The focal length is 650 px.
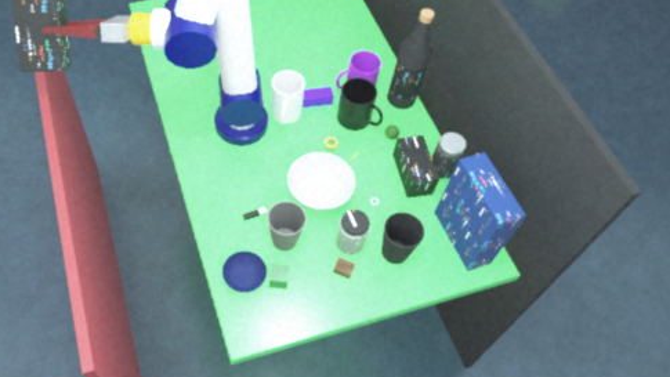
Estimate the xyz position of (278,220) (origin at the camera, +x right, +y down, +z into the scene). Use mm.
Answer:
(-130, 71, 1471)

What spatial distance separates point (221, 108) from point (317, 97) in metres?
0.286

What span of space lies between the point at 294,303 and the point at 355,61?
67.0cm

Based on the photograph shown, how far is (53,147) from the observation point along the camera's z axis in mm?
1306

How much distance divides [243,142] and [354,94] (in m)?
0.318

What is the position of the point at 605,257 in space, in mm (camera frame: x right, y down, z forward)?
(967, 246, 2496)

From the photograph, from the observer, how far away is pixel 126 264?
224.8cm

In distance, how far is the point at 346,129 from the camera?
1.681 metres

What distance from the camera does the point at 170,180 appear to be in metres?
2.452

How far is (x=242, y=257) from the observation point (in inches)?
56.64

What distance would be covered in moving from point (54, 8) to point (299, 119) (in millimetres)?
673

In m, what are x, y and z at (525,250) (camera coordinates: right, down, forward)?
(0.463, 0.151, 1.676)

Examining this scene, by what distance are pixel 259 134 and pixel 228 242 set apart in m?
0.295

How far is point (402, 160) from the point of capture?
1.581 meters

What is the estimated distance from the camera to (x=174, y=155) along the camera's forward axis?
158.0 cm

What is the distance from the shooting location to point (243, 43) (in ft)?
4.450

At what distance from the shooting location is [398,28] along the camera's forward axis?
79.40 inches
